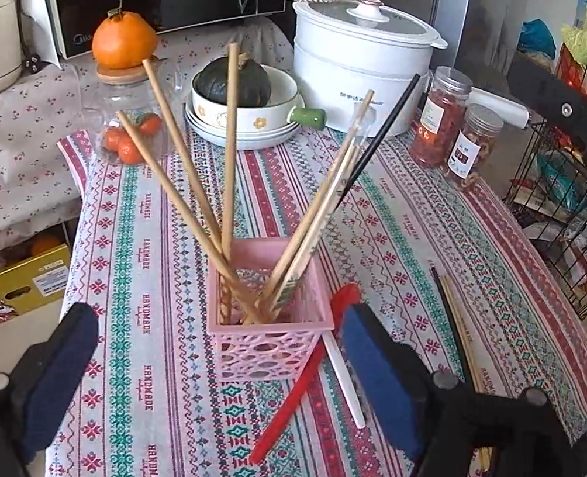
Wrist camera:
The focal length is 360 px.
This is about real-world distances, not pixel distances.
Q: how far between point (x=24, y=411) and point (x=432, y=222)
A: approx. 46.0 cm
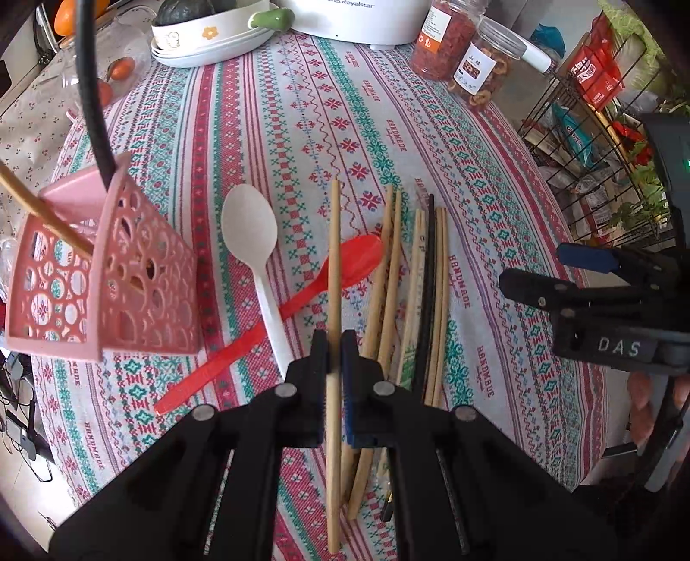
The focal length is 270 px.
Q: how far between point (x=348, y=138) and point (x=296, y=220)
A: approx. 9.2 cm
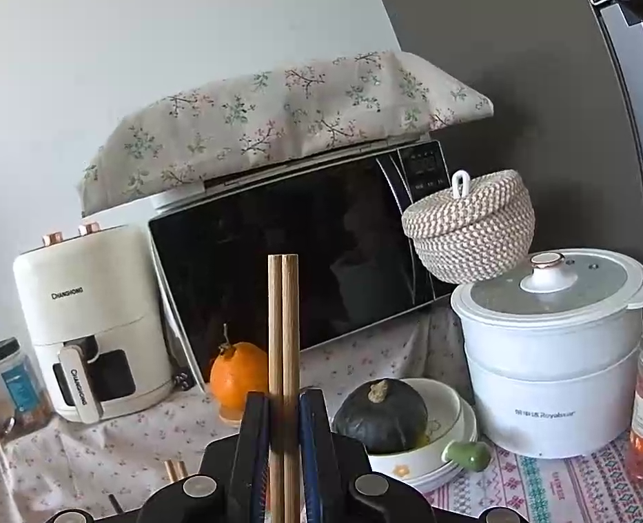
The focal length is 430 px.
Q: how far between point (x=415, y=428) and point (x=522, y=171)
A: approx. 51.6 cm
